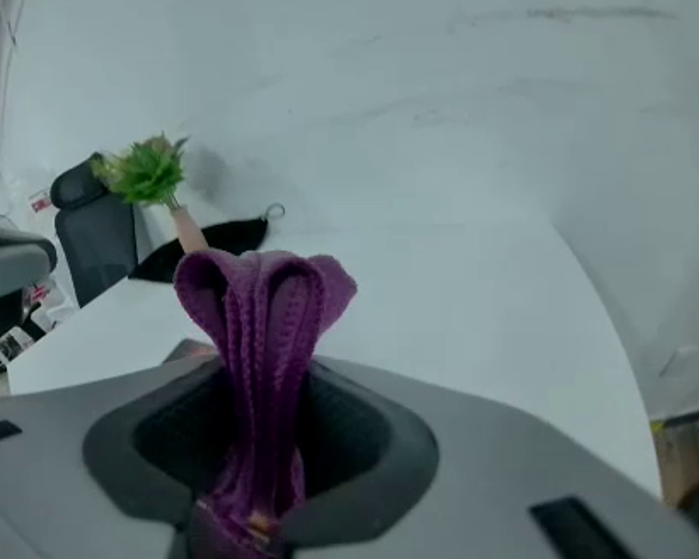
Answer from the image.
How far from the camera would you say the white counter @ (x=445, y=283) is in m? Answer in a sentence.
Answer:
In camera coordinates, the white counter @ (x=445, y=283) has a depth of 0.341 m.
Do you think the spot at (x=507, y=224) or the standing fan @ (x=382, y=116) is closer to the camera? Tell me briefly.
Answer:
I can't find the standing fan in this picture.
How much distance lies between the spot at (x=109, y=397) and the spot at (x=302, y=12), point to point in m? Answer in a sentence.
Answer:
In the real scene, the spot at (x=109, y=397) and the spot at (x=302, y=12) are separated by 0.503 m, point to point.
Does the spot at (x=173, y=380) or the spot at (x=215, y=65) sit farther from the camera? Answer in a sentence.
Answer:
Out of the spot at (x=173, y=380) and the spot at (x=215, y=65), the one further from the camera is the spot at (x=215, y=65).
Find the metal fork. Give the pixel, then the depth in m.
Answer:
I can't see the metal fork here.
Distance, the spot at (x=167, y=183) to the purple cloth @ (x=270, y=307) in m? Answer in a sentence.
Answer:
The vector from the spot at (x=167, y=183) to the purple cloth @ (x=270, y=307) has a length of 0.429 m.
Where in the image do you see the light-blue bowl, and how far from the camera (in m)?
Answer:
I can't tell, because I don't see any light-blue bowl.
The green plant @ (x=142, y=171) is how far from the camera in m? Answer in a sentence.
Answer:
Measured from the camera, the green plant @ (x=142, y=171) is 0.341 m away.
